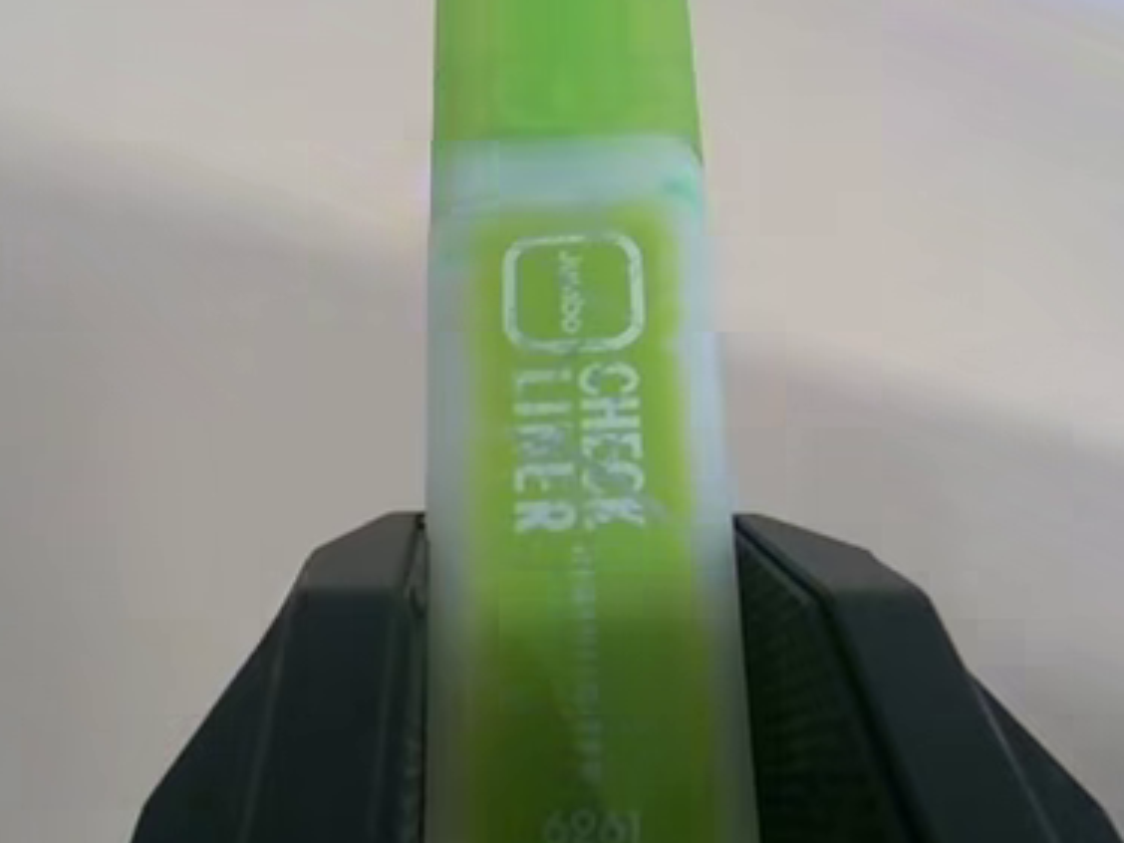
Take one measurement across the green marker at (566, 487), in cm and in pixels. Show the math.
Actual size ≈ 2.2 cm
Endpoints: (428, 487), (724, 487)
Apparent size = 724 - 428 = 296 px
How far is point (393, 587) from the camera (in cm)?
7.7
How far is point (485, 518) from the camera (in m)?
0.09
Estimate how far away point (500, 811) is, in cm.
8.0
